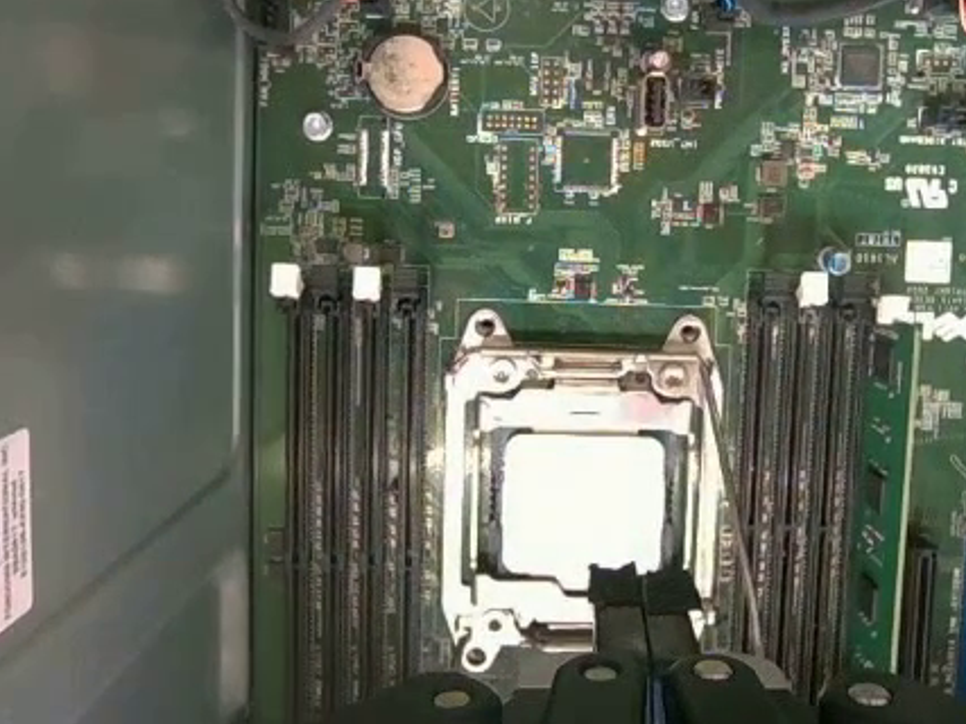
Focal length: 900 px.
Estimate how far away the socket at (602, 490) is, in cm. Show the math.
True span ~ 8.0 cm
Edges: (442, 490), (725, 490)
Span in pixels = 725 - 442 = 283 px
Depth = focal length * true span / span in pixels = 900 * 8.0 / 283 = 25.4 cm
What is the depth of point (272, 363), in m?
0.246
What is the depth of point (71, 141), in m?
0.152
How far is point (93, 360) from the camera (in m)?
0.164
